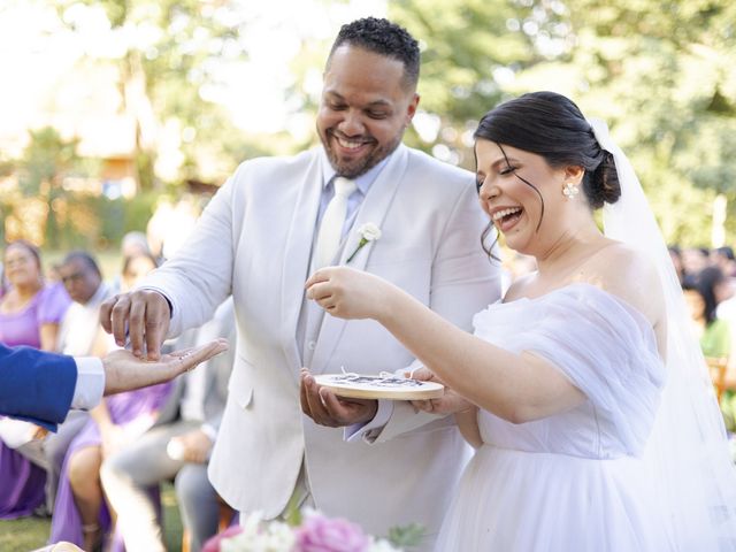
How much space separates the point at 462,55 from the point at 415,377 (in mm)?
23243

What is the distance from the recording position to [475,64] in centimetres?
2539

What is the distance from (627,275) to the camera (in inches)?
92.9

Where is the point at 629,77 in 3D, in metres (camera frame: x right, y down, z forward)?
(5.30, -4.02, 17.67)

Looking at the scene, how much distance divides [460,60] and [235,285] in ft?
75.2

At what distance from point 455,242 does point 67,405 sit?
4.21 ft

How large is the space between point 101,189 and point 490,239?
1047 inches

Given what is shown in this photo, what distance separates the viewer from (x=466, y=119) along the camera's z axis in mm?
26906

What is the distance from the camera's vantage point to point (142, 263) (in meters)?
6.44

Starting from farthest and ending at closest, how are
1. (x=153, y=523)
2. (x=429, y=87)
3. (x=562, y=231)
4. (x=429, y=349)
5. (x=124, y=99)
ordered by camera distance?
1. (x=124, y=99)
2. (x=429, y=87)
3. (x=153, y=523)
4. (x=562, y=231)
5. (x=429, y=349)

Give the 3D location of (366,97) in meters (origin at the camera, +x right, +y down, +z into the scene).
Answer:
(-0.01, -0.57, 2.77)

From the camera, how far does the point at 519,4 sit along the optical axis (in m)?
25.7

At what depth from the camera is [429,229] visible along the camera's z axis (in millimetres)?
2783

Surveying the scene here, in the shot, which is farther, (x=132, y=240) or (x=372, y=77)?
(x=132, y=240)

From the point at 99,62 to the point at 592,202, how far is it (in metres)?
28.4

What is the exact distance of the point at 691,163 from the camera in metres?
18.0

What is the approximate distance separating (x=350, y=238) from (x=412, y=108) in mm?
525

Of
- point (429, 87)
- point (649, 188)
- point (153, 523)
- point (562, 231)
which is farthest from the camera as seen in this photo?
point (429, 87)

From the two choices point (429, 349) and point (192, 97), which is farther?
point (192, 97)

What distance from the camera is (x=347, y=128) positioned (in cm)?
279

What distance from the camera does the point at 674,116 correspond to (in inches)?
698

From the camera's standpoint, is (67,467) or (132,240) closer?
(67,467)

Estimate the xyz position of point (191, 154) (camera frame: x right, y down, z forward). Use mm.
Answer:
(-6526, -4485, 32219)
